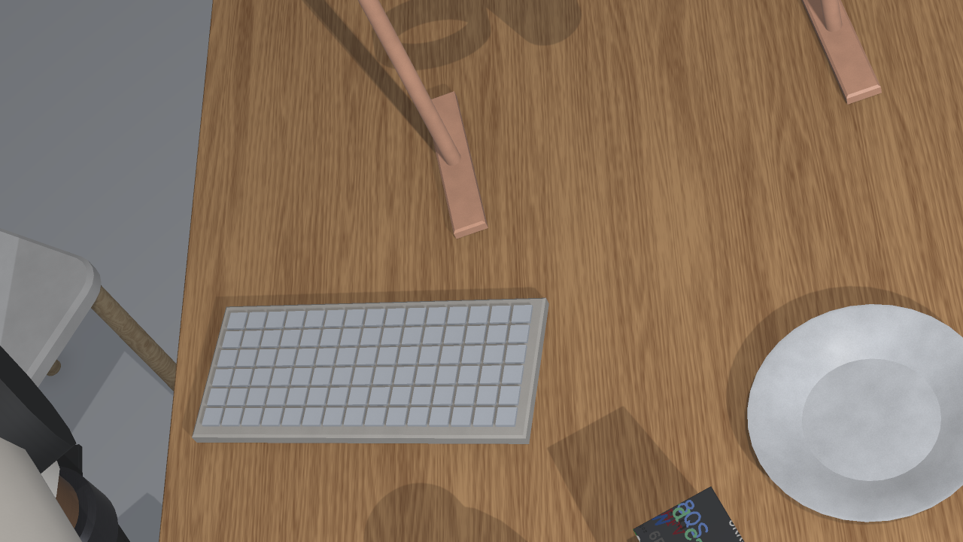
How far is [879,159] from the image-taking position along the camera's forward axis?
4.204ft

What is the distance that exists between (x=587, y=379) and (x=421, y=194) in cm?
26.1

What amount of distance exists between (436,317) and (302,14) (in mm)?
431

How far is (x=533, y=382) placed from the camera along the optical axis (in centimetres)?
125.3

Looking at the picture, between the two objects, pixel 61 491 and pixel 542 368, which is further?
pixel 542 368

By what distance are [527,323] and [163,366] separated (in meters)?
0.872

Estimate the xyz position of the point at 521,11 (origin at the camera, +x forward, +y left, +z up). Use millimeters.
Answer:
(1492, -39, 250)

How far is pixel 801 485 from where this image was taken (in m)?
1.134

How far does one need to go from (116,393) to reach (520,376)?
4.088 ft

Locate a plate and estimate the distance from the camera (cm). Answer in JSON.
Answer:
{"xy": [862, 412], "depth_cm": 116.2}

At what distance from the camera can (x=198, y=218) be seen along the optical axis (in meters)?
1.475

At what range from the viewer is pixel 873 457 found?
1141mm

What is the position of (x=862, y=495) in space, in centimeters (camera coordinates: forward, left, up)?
(112.1, -27.7, -16.3)

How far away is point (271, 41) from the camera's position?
1.575 metres

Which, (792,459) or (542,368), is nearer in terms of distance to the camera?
(792,459)

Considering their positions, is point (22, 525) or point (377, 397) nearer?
point (22, 525)

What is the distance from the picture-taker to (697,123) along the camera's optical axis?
4.453ft

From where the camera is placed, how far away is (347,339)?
1.326 m
